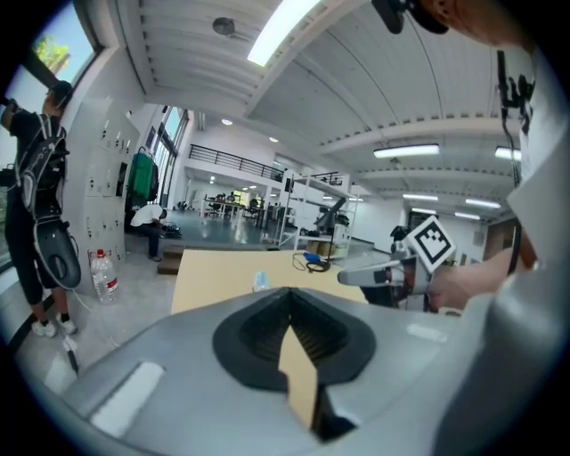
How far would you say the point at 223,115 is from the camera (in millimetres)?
1873

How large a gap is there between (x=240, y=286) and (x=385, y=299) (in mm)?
508

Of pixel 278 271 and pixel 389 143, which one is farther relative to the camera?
pixel 389 143

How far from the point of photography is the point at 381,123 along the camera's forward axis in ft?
5.36

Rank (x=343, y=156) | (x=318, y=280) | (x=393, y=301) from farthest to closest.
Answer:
(x=343, y=156), (x=318, y=280), (x=393, y=301)

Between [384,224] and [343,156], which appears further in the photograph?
[384,224]

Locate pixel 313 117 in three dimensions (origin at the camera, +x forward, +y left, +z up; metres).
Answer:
(2.005, -0.483, 1.897)

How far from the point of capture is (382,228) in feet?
16.59

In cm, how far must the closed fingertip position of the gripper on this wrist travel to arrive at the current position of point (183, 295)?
48.1

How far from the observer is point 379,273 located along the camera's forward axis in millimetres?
179

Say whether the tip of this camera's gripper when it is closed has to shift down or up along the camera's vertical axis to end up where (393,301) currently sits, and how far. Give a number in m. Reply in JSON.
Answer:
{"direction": "down", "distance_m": 0.082}

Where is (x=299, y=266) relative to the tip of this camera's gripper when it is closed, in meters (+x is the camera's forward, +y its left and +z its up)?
(0.741, -0.076, -0.233)

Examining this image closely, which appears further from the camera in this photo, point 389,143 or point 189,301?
point 389,143

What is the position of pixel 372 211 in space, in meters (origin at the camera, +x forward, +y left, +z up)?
(5.426, -3.862, 0.522)

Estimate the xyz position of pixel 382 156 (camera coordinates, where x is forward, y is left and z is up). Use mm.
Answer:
(2055, -1799, 1260)

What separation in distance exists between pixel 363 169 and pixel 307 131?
2.33 m

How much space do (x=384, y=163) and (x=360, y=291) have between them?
3.73 meters

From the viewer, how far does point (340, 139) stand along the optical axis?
2497 mm

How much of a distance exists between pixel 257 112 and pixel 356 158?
2643 millimetres

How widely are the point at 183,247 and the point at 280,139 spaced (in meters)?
2.85

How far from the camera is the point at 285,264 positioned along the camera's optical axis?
86.1 cm

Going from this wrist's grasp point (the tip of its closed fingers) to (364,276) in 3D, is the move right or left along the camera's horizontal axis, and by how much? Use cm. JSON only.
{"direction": "right", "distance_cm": 11.7}

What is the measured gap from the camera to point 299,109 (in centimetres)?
188.4

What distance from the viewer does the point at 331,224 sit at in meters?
0.82

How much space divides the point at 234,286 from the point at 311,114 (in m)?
2.68

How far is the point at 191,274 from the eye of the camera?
1.598 feet

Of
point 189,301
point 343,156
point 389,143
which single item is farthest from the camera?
point 343,156
